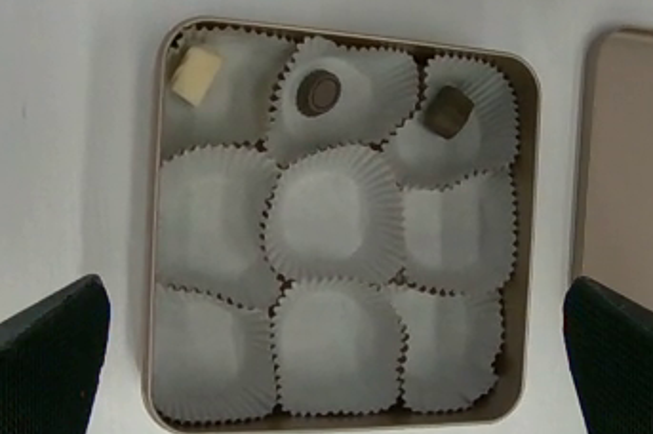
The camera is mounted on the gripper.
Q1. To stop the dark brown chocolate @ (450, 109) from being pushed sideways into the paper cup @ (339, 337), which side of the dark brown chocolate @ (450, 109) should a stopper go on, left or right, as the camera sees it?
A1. Left

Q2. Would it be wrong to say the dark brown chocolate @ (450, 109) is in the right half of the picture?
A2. No

